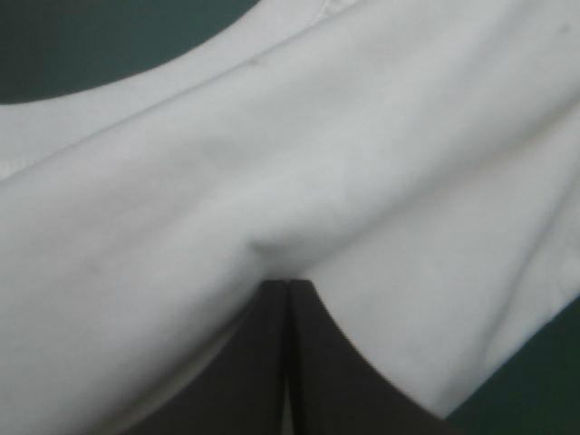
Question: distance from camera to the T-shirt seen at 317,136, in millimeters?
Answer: ~126 mm

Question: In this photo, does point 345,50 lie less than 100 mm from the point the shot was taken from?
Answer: no

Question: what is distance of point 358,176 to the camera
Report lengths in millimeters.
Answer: ~124 mm

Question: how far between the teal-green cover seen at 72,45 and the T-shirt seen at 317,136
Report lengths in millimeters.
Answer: ~73 mm

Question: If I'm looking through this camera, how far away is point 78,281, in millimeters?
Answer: ~105 mm

